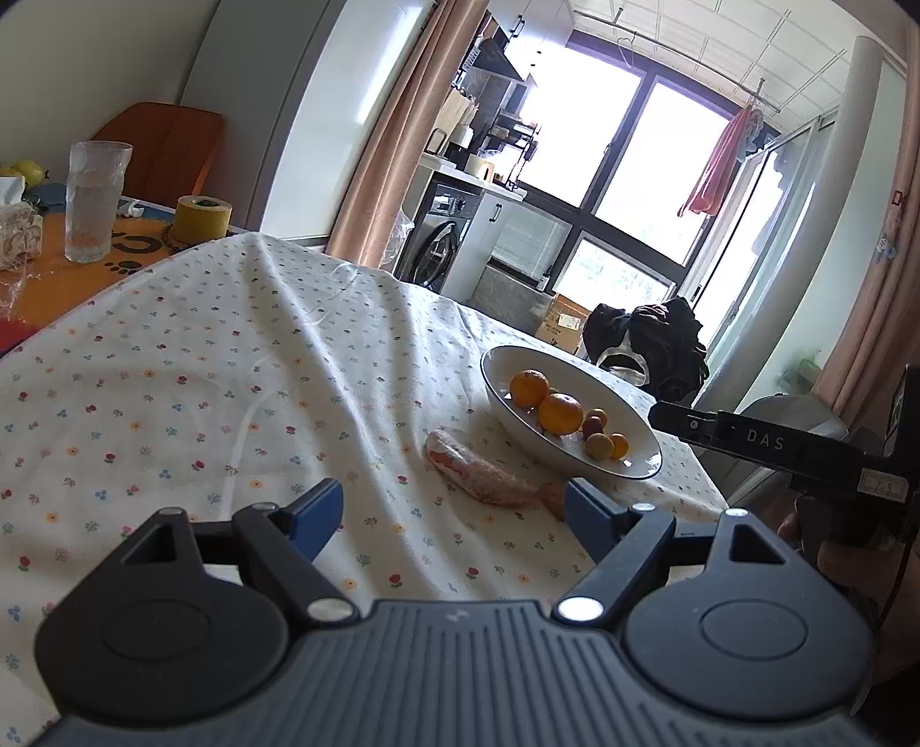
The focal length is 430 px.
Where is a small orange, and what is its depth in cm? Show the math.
Position in the image: (560, 413)
Edges: (560, 393), (560, 435)
Span in the image = 435 - 393 = 42 px
Actual span ≈ 4.0 cm
Distance from the camera = focal length × actual span / span in the image = 430 × 4.0 / 42 = 41.0 cm
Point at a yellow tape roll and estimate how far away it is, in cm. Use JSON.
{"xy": [202, 219], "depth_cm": 45.3}
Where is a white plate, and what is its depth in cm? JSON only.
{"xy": [499, 364], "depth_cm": 44.0}
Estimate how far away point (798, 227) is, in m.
1.01
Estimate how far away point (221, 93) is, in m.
0.85
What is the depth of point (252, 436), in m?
0.25
